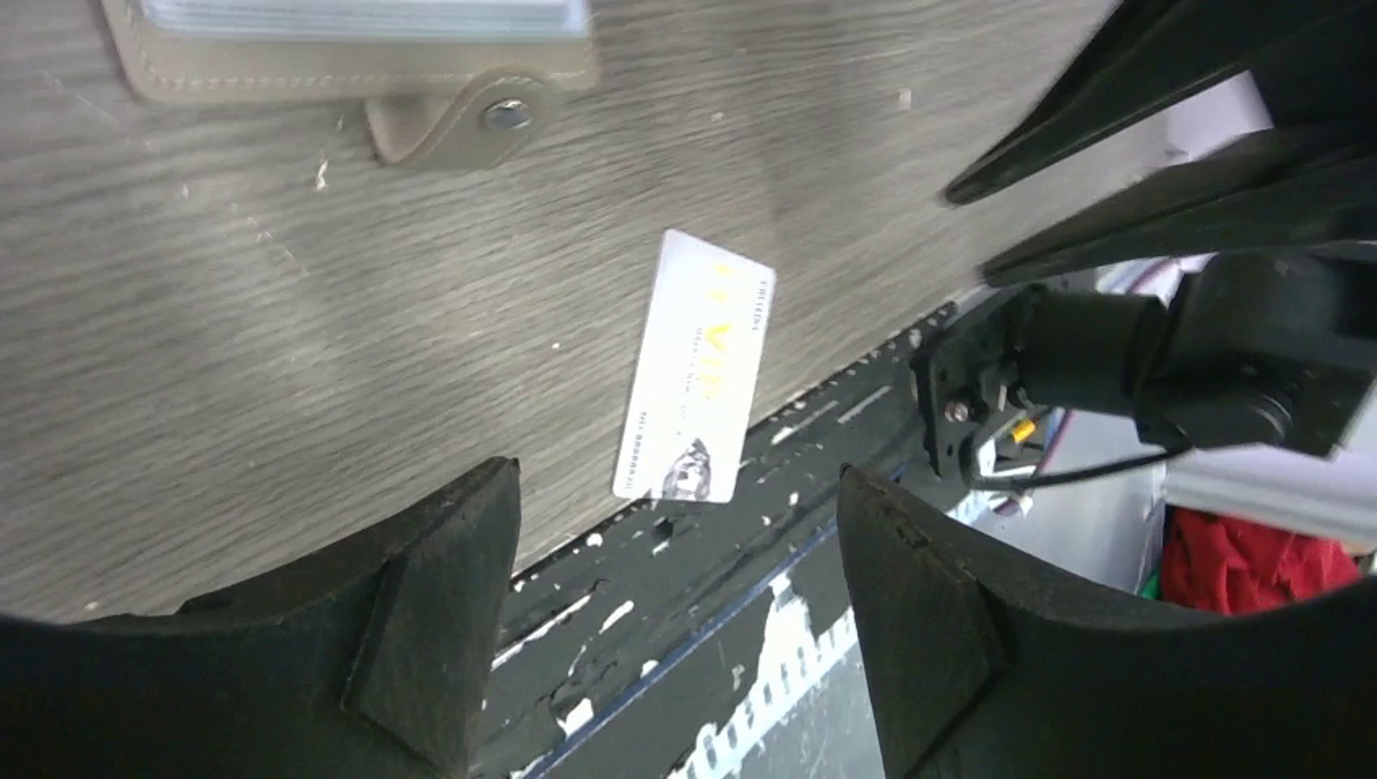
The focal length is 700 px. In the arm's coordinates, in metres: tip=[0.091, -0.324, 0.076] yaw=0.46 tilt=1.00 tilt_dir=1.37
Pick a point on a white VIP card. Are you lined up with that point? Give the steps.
White VIP card: pixel (715, 288)
Going straight down, the gripper lands at: (521, 434)
Gap right in the image ≈ 0.071 m
Gap up in the image ≈ 0.041 m
Image right, in the arm's axes = (cos(yaw), sin(yaw)) = (cos(0.46), sin(0.46)) = (0.896, 0.444)
Image up, in the arm's axes = (-sin(yaw), cos(yaw)) = (-0.444, 0.896)
Move = gap right × image right + gap up × image up = 0.071 × (0.896, 0.444) + 0.041 × (-0.444, 0.896) = (0.045, 0.068) m
Goal = tip + move = (0.091, -0.324) + (0.045, 0.068) = (0.136, -0.256) m
Distance to move = √(0.045² + 0.068²) = 0.082 m
Lined up (within 0.02 m)? 0.082 ≥ 0.02, so no
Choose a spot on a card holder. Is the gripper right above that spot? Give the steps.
Card holder: pixel (466, 96)
Going straight down, the gripper lands at: (521, 434)
Gap right in the image ≈ -0.032 m
Gap up in the image ≈ 0.077 m
Image right, in the arm's axes = (cos(yaw), sin(yaw)) = (cos(0.46), sin(0.46)) = (0.896, 0.444)
Image up, in the arm's axes = (-sin(yaw), cos(yaw)) = (-0.444, 0.896)
Move = gap right × image right + gap up × image up = -0.032 × (0.896, 0.444) + 0.077 × (-0.444, 0.896) = (-0.063, 0.055) m
Goal = tip + move = (0.091, -0.324) + (-0.063, 0.055) = (0.028, -0.269) m
Distance to move = √((-0.063)² + 0.055²) = 0.084 m
Lined up (within 0.02 m)? 0.084 ≥ 0.02, so no
